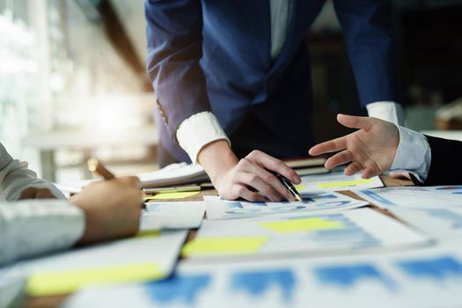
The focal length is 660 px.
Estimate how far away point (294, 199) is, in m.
1.054
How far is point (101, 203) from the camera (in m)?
0.799
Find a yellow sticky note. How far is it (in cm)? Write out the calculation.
Position in the image: (89, 278)
Edge pixels: (25, 287), (159, 269)
Apparent size = √((159 − 25)² + (287 − 269)²) = 135 px
Actual size ≈ 13.7 cm
Depth = focal length × actual size ÷ apparent size = 660 × 13.7 ÷ 135 = 67.0 cm
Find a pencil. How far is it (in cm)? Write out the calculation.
Position in the image: (103, 172)
Edge pixels: (87, 160), (145, 207)
Apparent size = √((145 − 87)² + (207 − 160)²) = 75 px
Actual size ≈ 9.2 cm
Depth = focal length × actual size ÷ apparent size = 660 × 9.2 ÷ 75 = 81.0 cm
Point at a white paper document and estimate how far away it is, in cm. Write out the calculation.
Position in the image: (302, 234)
Edge pixels: (186, 245), (427, 238)
Apparent size = √((427 − 186)² + (245 − 238)²) = 241 px
Actual size ≈ 28.8 cm
Depth = focal length × actual size ÷ apparent size = 660 × 28.8 ÷ 241 = 78.9 cm
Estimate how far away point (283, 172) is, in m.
1.061
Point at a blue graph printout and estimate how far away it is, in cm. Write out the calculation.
Position in the image: (280, 208)
Edge pixels: (208, 209), (366, 202)
Apparent size = √((366 − 208)² + (209 − 202)²) = 158 px
Actual size ≈ 24.2 cm
Depth = focal length × actual size ÷ apparent size = 660 × 24.2 ÷ 158 = 101.1 cm
